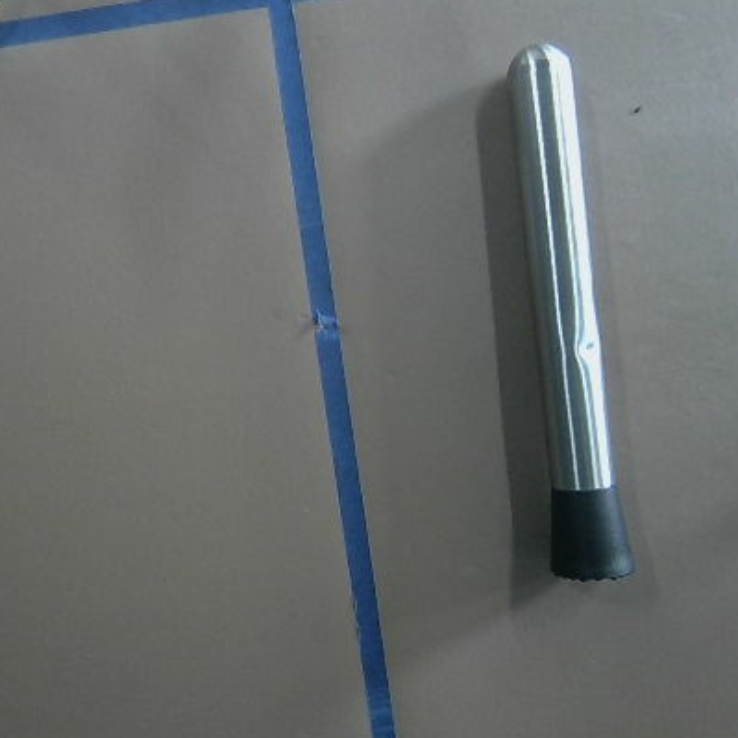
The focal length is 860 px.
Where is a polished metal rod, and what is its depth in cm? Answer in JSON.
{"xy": [590, 544], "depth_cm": 33.6}
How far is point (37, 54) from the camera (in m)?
0.347
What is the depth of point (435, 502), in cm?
35.8
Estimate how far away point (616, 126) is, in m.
0.348
